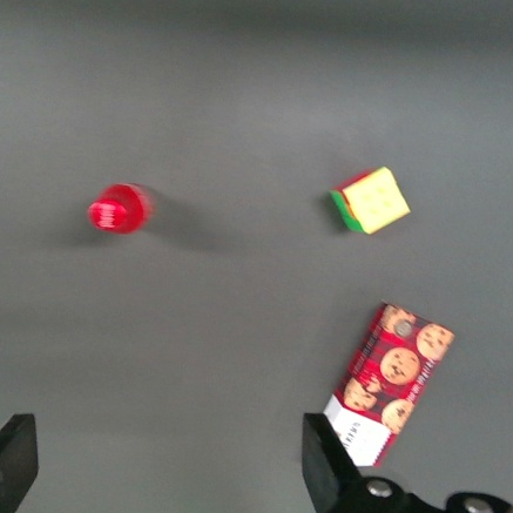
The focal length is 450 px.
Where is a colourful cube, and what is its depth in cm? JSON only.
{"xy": [369, 201], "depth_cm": 51.4}
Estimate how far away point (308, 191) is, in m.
0.570
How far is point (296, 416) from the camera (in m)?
0.622
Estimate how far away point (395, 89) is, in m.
0.552
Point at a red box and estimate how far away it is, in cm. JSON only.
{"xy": [373, 400], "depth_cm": 57.8}
